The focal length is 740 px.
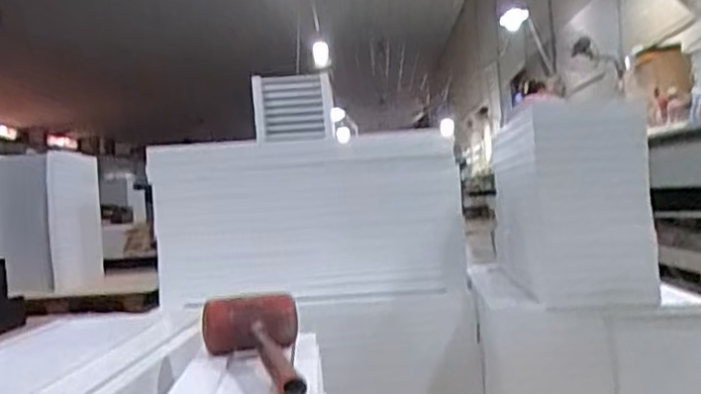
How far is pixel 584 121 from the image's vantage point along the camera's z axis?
970 millimetres

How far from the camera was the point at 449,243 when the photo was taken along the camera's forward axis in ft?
4.25

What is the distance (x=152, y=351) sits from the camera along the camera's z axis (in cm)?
91.9

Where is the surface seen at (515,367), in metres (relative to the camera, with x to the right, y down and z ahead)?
(0.217, 0.225, 0.970)

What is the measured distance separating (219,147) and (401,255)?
0.37 metres

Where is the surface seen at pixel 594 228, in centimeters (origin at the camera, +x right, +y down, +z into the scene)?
(31.7, 4.0, 95.5)

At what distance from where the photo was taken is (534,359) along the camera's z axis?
96.6 centimetres

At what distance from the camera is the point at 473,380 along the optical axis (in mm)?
1159

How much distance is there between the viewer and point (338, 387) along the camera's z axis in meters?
1.19

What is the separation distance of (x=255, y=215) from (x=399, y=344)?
0.34 metres

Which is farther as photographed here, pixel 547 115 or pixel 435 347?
pixel 435 347

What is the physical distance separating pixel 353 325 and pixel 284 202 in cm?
25.2

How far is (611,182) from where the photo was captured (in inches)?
37.28

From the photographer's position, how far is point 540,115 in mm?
1068

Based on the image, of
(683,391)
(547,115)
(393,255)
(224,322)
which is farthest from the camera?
(393,255)

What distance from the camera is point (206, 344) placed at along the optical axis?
85.8 centimetres

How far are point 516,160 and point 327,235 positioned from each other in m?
0.36

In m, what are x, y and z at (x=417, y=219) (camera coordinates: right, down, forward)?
(0.116, 0.039, 1.282)

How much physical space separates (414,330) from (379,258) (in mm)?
161

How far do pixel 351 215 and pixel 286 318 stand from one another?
43.4 cm

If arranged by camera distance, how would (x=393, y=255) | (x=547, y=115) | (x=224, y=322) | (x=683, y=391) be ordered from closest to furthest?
(x=224, y=322)
(x=683, y=391)
(x=547, y=115)
(x=393, y=255)

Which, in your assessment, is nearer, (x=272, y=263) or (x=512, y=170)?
(x=512, y=170)

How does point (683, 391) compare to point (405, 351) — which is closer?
point (683, 391)
